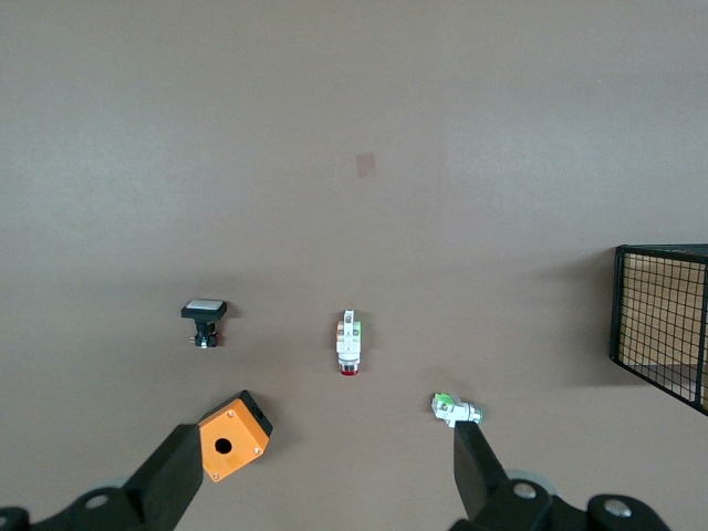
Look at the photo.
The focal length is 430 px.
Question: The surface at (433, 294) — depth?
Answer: 22.4 in.

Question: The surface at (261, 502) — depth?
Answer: 24.1 in.

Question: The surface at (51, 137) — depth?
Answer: 21.6 in.

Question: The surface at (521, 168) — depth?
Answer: 21.5 in.

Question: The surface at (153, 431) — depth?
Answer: 23.7 in.

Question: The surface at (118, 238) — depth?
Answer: 22.3 in.

